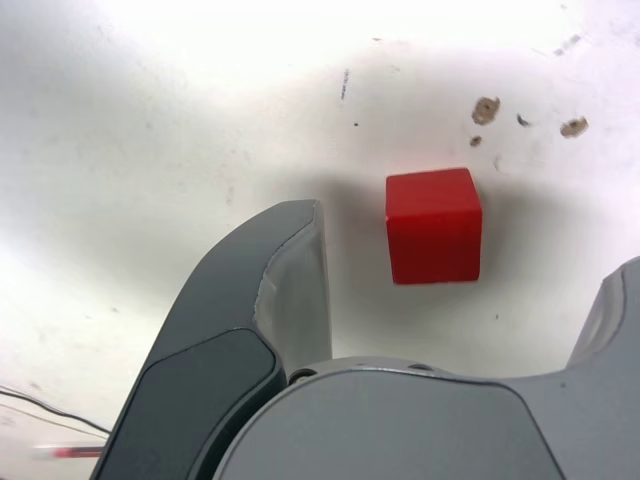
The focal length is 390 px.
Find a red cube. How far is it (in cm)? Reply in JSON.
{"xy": [433, 225], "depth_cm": 16.6}
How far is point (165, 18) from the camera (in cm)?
17.0
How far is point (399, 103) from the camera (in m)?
0.177
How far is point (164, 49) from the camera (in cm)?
17.8
